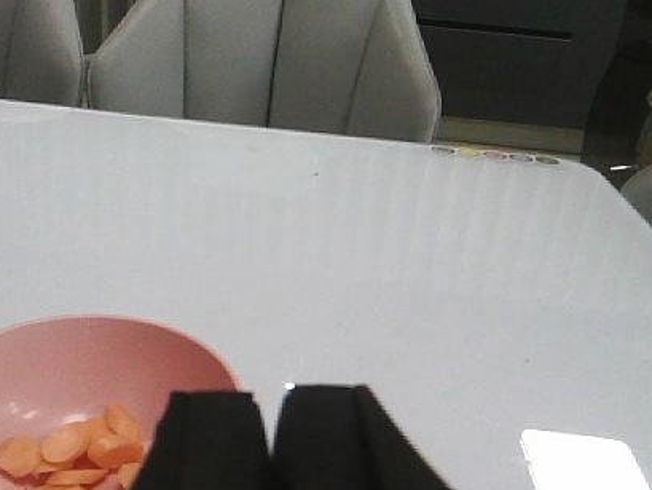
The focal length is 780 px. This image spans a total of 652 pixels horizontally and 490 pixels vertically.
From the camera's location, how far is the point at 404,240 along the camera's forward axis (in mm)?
643

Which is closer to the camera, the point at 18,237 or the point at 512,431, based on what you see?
the point at 512,431

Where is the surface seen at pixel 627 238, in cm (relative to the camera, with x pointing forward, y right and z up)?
(70.6, 26.0, 0.6)

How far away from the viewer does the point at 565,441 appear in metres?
0.44

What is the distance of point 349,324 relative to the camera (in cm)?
51.4

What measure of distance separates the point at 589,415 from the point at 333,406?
389 mm

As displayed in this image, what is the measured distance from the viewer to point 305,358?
1.546 feet

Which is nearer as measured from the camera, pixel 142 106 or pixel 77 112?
pixel 77 112

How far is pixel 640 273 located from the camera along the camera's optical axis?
0.65 m

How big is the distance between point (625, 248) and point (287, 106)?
1.919 feet

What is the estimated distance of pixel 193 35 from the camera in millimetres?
1104

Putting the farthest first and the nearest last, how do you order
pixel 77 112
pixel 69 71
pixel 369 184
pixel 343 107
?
1. pixel 343 107
2. pixel 69 71
3. pixel 77 112
4. pixel 369 184

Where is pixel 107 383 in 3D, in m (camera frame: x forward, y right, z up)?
(0.385, -0.109, -0.069)

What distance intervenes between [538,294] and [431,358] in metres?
0.14

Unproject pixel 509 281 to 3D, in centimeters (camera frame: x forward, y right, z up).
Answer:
(60.1, 13.7, -2.7)

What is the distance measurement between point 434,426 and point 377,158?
424 mm

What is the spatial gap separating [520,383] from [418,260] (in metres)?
0.16

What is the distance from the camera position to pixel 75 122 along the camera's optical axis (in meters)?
0.81

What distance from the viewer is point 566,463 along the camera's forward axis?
423mm

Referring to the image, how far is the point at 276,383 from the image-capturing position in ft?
1.46

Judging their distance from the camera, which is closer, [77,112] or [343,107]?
[77,112]

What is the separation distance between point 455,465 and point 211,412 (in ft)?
1.05

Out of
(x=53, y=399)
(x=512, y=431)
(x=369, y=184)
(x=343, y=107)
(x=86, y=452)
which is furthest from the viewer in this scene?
(x=343, y=107)
